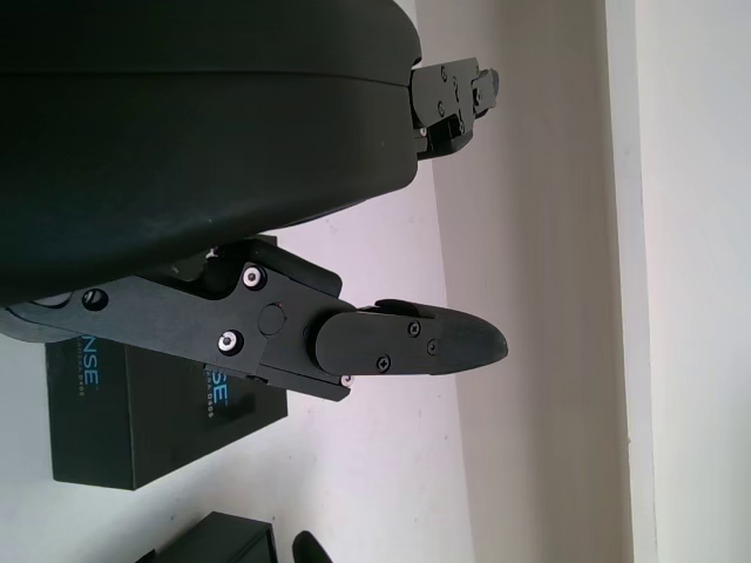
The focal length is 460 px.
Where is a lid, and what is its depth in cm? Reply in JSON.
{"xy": [151, 418], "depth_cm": 14.0}
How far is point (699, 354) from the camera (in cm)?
41.6
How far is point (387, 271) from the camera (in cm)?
36.4
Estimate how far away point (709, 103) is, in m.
0.376
